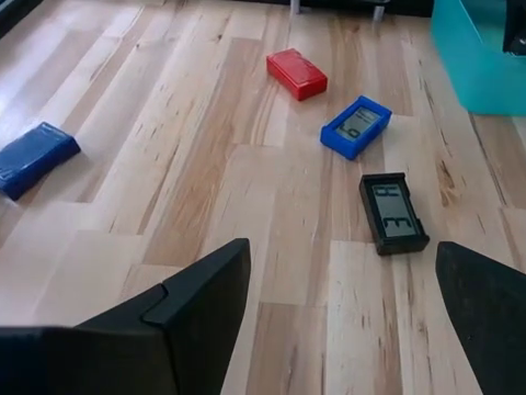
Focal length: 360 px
The red brick-like block at (296, 75) lies at roughly 34.5 cm from the camera.
The estimated width of the red brick-like block at (296, 75) is 3.7 cm.
The depth at the dark blue slab at (23, 161) is 26.1 cm.
